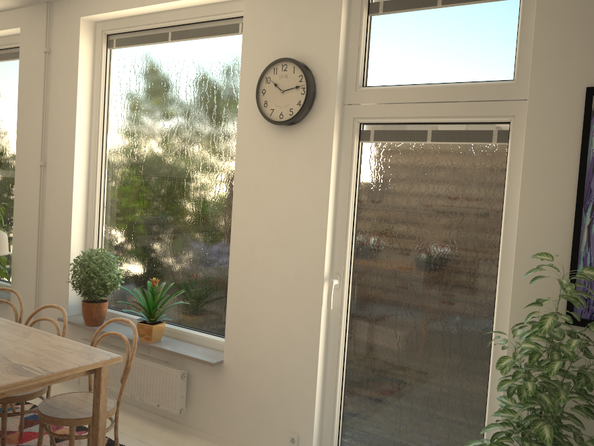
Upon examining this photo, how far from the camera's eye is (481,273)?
288cm

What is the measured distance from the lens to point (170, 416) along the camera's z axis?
3908 millimetres

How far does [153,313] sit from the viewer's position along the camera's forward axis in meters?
3.88

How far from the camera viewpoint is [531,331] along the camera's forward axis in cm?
225

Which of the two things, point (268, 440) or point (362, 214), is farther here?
point (268, 440)

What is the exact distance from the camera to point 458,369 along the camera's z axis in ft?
9.66

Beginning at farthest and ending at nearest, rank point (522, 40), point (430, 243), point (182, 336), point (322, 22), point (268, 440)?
1. point (182, 336)
2. point (268, 440)
3. point (322, 22)
4. point (430, 243)
5. point (522, 40)

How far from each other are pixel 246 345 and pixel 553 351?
183cm

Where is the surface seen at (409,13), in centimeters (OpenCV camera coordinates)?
(58, -107, 306)

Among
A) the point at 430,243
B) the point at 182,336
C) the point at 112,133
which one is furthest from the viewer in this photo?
the point at 112,133

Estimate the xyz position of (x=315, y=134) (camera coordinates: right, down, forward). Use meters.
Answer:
(0.10, -0.48, 3.25)

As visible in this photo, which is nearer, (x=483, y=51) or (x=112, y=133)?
(x=483, y=51)

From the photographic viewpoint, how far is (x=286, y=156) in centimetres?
336

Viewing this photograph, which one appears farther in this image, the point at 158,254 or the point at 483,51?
the point at 158,254

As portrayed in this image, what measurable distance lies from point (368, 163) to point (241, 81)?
94 cm

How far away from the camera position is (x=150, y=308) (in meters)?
3.93

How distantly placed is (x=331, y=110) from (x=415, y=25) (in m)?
0.60

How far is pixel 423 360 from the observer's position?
305 centimetres

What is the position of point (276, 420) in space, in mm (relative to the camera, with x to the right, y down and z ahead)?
(-118, 1133, 3429)

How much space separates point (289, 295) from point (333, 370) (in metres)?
0.48

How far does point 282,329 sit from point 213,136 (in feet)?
4.45

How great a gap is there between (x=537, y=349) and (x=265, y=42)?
2.22m

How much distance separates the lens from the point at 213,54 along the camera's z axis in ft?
12.8
